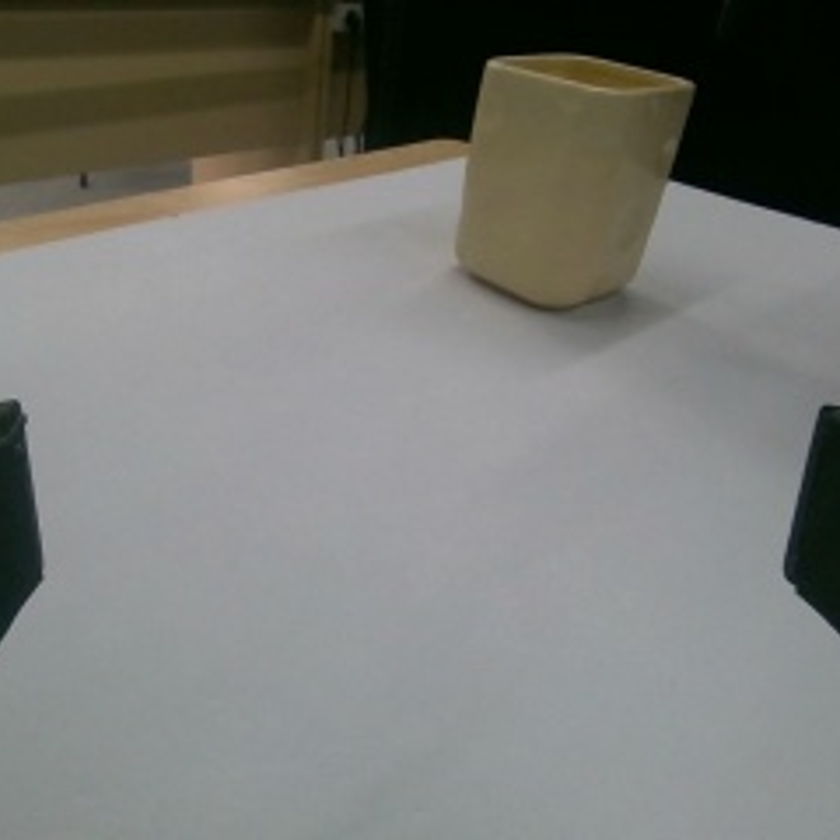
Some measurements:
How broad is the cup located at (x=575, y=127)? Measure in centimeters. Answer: Around 9.7 cm, I'd say.
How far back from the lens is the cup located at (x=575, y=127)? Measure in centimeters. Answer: Estimated at 34.5 cm.
